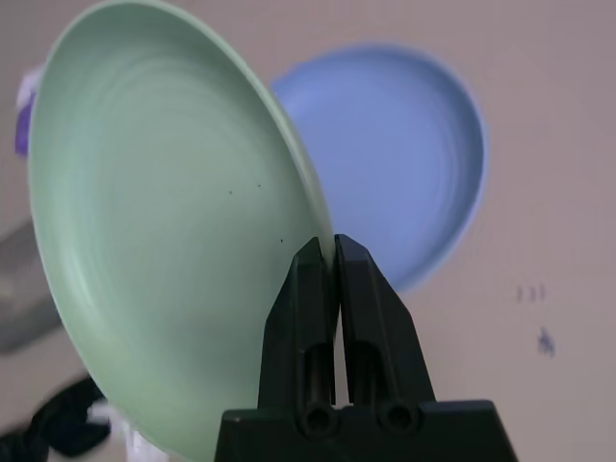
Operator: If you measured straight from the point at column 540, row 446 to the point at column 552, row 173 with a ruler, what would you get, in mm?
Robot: 148 mm
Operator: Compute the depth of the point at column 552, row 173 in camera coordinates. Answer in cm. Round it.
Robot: 22 cm
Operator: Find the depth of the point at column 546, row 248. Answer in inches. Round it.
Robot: 8 in
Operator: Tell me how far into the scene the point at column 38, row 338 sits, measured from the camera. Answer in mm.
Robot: 357 mm
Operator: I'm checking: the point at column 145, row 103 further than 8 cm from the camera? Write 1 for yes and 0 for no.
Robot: 1
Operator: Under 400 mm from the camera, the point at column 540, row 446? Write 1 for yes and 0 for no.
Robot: 1
